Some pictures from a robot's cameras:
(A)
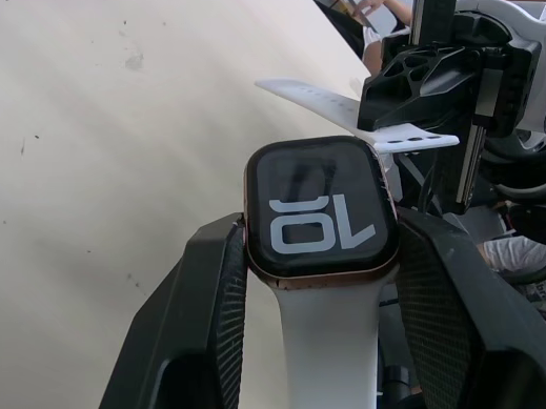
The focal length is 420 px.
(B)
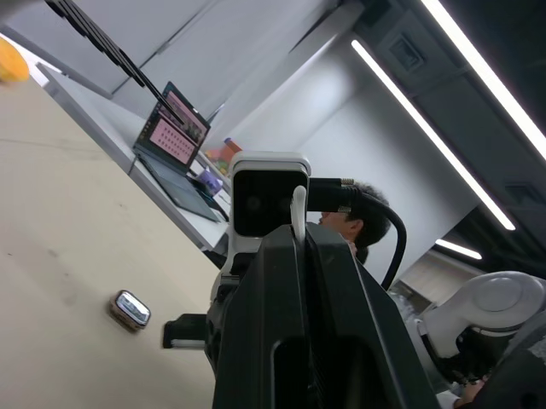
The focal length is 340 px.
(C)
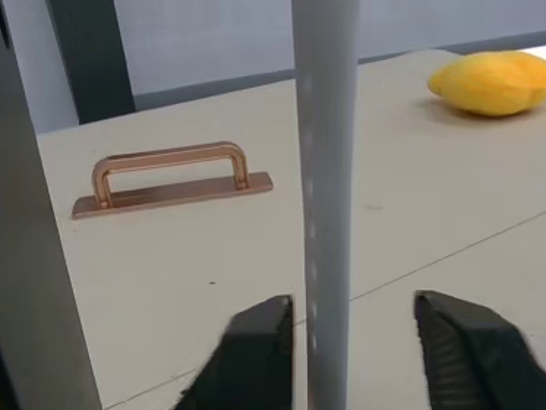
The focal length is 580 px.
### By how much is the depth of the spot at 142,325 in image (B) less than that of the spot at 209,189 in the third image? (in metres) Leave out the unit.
0.088

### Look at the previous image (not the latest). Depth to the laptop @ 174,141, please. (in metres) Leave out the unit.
1.171

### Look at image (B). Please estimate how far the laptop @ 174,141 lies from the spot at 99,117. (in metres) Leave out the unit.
0.249

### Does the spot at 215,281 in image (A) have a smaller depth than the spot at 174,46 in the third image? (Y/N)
Y

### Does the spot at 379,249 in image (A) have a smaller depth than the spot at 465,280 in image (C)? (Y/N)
Y

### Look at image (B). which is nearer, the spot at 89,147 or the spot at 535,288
spot at 535,288

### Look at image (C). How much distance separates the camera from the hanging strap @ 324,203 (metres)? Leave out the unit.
0.087

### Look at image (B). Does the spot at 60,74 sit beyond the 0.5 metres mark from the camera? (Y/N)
Y

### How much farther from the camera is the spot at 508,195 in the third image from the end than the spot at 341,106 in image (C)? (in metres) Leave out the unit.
0.232

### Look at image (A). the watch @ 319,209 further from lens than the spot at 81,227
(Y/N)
N

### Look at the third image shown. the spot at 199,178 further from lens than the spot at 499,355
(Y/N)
Y

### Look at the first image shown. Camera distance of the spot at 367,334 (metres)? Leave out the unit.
0.092

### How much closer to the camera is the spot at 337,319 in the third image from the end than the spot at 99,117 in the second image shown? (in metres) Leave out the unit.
0.919

